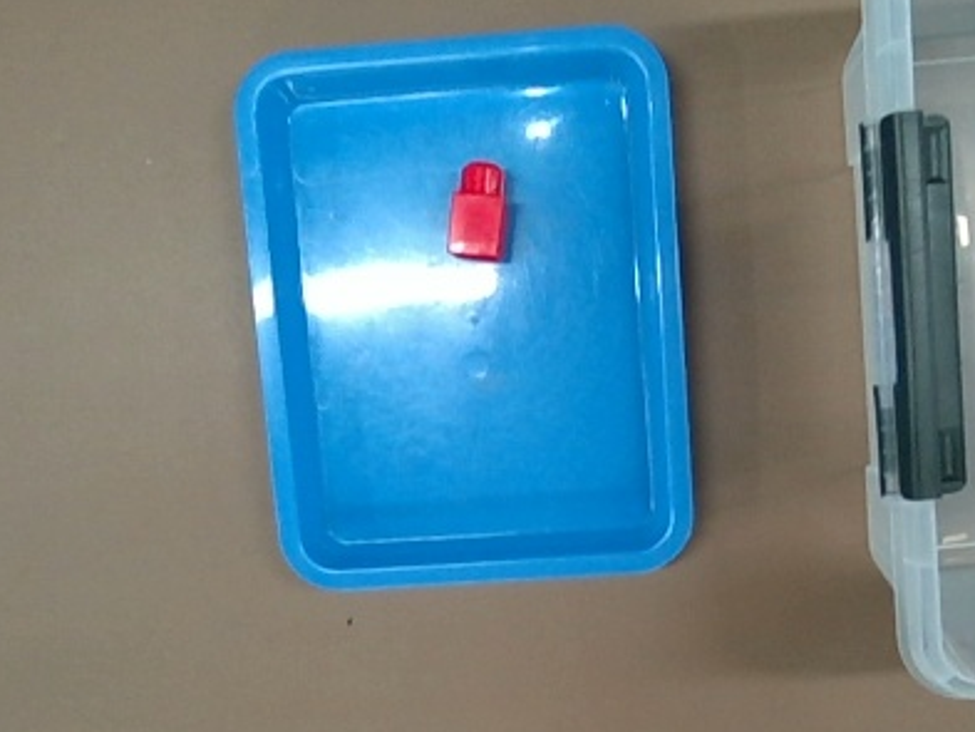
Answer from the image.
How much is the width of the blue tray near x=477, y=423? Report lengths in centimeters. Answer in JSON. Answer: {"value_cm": 26}
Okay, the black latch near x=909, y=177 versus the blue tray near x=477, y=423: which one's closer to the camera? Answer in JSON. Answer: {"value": "black latch"}
